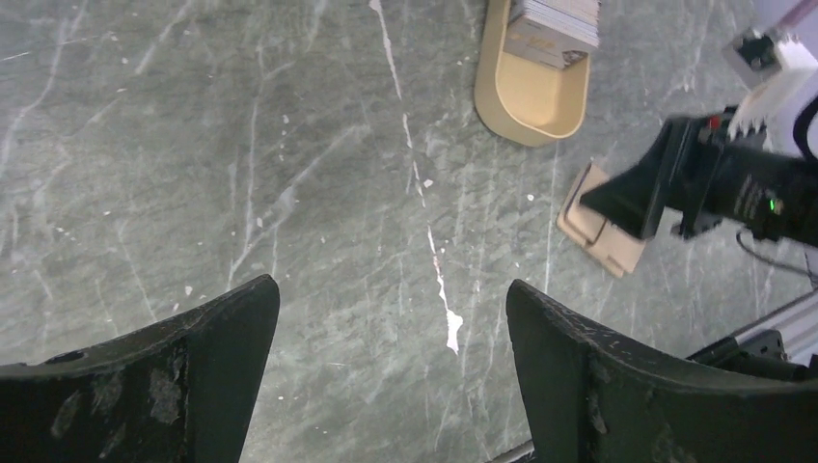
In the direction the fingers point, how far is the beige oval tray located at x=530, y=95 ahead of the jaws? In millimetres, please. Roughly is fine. 288 mm
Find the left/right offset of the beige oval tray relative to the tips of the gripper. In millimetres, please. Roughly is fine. right 125 mm
